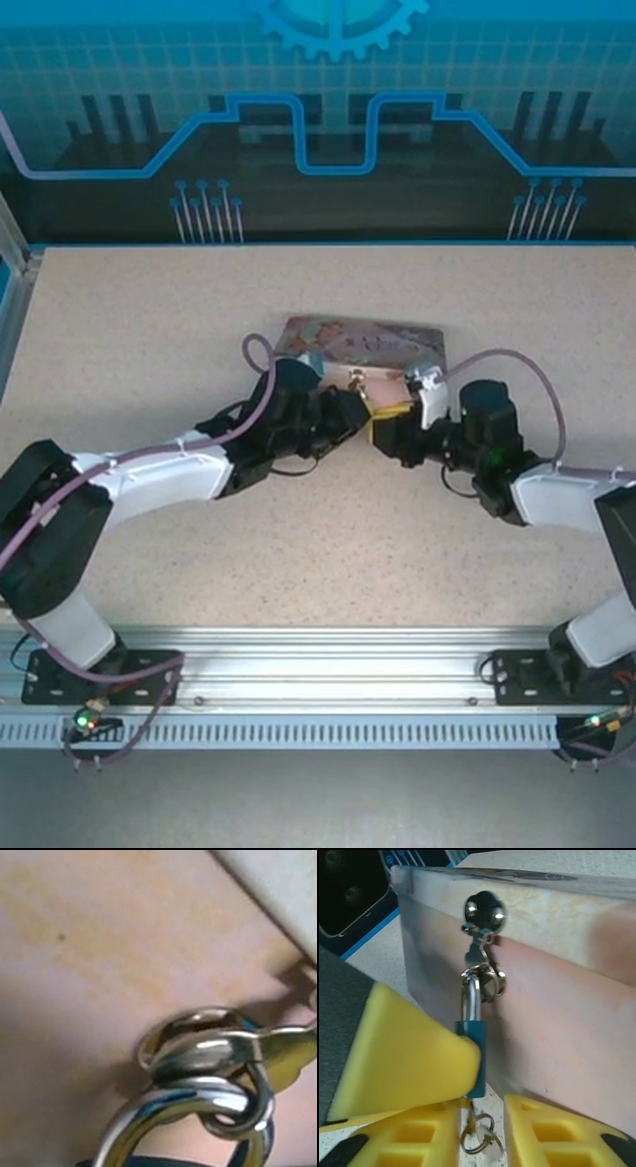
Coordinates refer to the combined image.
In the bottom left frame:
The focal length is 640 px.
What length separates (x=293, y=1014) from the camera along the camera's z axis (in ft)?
0.257

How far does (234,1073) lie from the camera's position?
76 mm

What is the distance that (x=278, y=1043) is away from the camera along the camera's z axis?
0.074m

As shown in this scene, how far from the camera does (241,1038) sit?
0.237ft

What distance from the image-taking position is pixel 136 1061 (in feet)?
0.268
